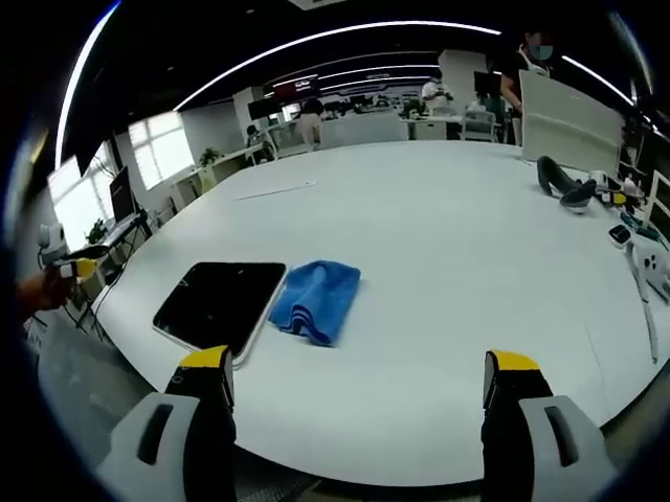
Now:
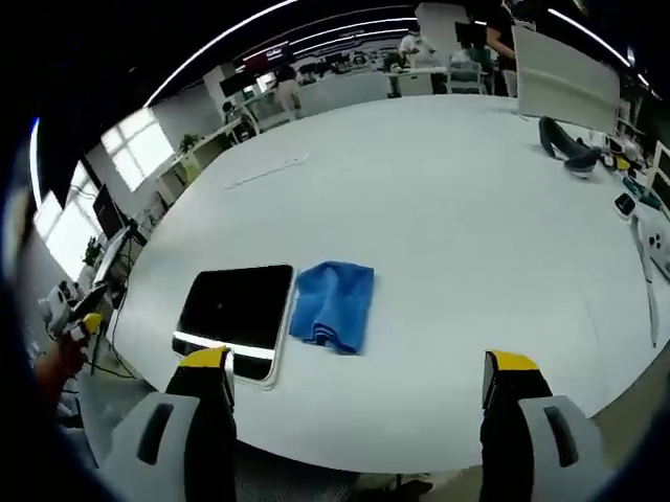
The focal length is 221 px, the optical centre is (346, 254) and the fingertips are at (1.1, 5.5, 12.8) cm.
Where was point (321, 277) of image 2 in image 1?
[310, 274]
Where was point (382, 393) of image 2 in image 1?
[353, 388]
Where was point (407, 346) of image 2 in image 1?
[385, 344]
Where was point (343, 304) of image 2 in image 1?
[326, 297]
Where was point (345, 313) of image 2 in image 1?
[326, 304]
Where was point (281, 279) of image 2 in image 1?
[272, 275]
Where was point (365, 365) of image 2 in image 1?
[340, 357]
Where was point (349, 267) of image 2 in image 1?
[336, 265]
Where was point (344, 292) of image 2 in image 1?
[329, 288]
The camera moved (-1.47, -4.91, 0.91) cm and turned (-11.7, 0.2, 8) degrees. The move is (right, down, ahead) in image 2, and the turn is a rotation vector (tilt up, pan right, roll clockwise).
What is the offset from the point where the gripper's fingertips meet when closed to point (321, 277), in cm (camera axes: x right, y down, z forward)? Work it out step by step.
Same point in image 1: (310, 274)
Lens distortion: small
Without the rotation = (310, 274) rotated by (11.7, -0.2, -8) degrees = (309, 234)
Disparity in y = 234 - 277 = -43 px
Pixels from centre = 234 - 254 = -20 px
Depth = (focal length × move down - pixels from centre × move ahead) / disparity = (221 × (-4.91) - (-20) × 0.91) / (-43) = (-1085.11 - (-18.2)) / (-43) = -1066.91 / (-43) = 24.8 cm
Right of the camera = (x - centre x) × depth / focal length = (321 - 346) × 24.8 / 221 = -2.8 cm
Down from the camera = (y - centre y) × depth / focal length = (277 - 254) × 24.8 / 221 = 2.6 cm
Offset = (right, down, depth) - fingertips = (-2.8, 2.6, 24.8) - (1.1, 5.5, 12.8) = (-3.9, -2.9, 12.0) cm
Between the fingers? no
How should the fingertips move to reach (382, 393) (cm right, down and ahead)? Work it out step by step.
Same point in image 1: (353, 388)
Lens distortion: too large to triangulate
Estimated depth ≈ 16.6 cm
Right of the camera ≈ 3.2 cm
Down from the camera ≈ 12.4 cm
Offset = (right, down, depth) - fingertips = (3.2, 12.4, 16.6) - (1.1, 5.5, 12.8) = (2.1, 6.9, 3.8) cm
Between the fingers? no
